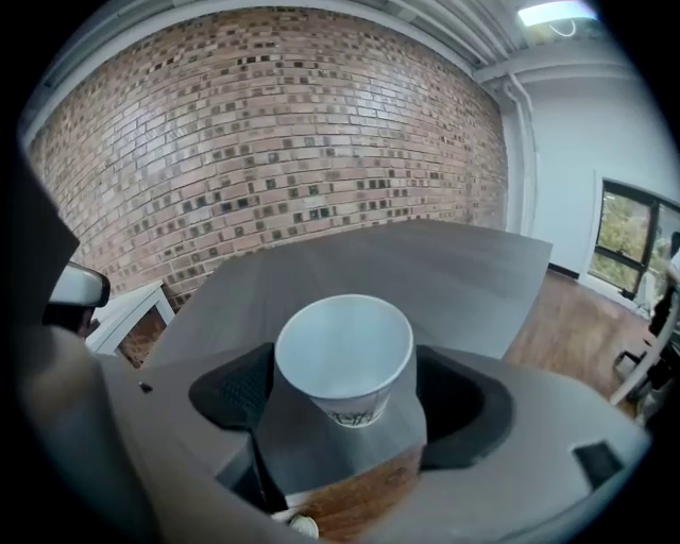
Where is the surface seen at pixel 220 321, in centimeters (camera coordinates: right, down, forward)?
(-21.8, 9.5, 24.0)

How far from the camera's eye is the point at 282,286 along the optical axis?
34.2 centimetres

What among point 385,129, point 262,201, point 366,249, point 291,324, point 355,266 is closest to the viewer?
point 291,324

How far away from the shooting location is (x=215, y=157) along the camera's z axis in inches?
19.93

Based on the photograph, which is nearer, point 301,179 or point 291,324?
point 291,324

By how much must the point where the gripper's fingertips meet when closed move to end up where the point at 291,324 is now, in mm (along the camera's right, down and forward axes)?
(-23, -19, -14)

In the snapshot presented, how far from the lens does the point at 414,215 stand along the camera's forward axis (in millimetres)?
997

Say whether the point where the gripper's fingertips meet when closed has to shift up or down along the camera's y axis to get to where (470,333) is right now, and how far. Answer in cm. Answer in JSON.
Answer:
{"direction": "down", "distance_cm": 2.5}

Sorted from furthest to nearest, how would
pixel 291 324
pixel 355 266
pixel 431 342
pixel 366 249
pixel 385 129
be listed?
pixel 385 129 > pixel 366 249 > pixel 355 266 > pixel 431 342 > pixel 291 324

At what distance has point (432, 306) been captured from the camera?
215mm

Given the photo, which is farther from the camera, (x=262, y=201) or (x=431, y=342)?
(x=262, y=201)

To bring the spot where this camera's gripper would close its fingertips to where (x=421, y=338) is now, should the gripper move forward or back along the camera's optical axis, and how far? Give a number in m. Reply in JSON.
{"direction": "forward", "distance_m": 0.062}

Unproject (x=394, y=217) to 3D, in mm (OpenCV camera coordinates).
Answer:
(332, -324, 942)

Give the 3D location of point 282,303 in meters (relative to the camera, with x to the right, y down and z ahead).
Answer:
(-0.109, 0.063, 0.280)

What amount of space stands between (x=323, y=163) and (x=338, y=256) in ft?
1.752

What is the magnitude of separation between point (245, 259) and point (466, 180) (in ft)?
5.811

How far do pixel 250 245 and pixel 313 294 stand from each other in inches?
22.86

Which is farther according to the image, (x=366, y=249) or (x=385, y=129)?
(x=385, y=129)

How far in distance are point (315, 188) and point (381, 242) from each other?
1.444ft

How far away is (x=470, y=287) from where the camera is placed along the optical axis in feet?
0.776

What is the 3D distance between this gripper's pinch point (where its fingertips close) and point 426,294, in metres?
0.201

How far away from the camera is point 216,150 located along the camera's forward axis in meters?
0.495

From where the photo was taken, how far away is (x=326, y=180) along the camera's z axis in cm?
72.9

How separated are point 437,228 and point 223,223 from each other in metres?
0.978

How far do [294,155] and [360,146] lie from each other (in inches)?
13.98

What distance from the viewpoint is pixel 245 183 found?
0.601m

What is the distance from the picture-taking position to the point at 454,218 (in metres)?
1.169
